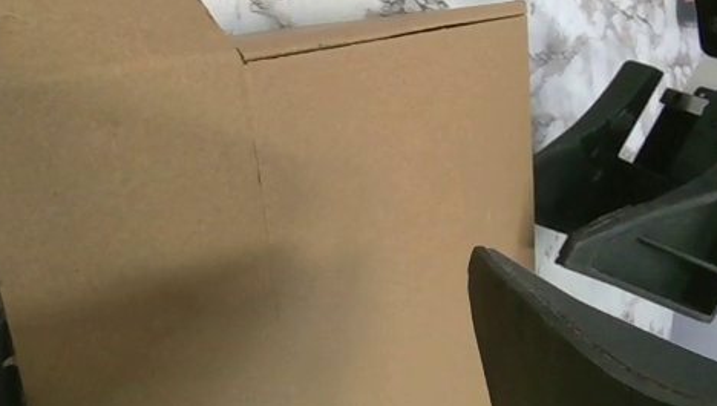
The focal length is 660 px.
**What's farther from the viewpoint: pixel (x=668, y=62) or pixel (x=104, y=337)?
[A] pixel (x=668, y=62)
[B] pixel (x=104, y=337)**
[A] pixel (x=668, y=62)

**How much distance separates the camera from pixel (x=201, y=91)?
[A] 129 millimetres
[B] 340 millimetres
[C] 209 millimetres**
[A] 129 millimetres

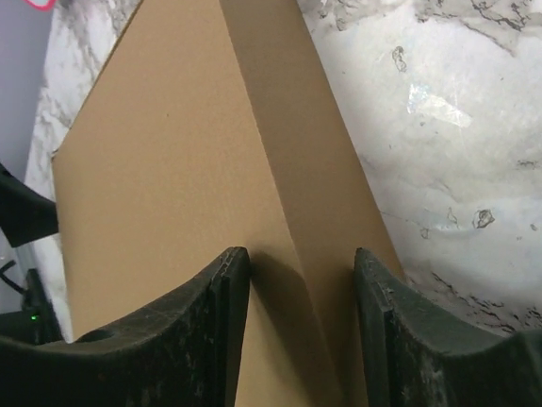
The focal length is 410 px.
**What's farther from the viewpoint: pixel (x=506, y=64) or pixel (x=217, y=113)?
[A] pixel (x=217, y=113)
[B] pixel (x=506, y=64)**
[A] pixel (x=217, y=113)

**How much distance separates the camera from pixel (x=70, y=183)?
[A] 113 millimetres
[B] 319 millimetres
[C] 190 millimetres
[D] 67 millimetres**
[B] 319 millimetres

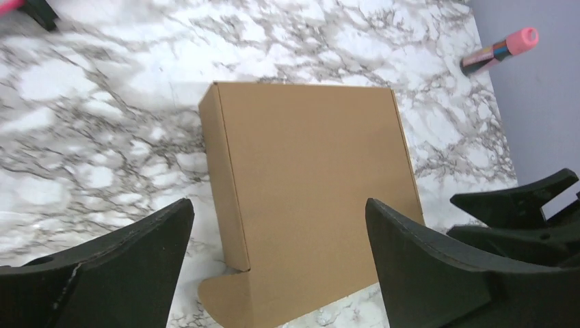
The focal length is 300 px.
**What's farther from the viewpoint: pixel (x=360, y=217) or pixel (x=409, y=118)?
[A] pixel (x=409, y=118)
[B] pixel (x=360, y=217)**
[A] pixel (x=409, y=118)

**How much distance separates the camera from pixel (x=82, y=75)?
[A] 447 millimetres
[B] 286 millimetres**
[B] 286 millimetres

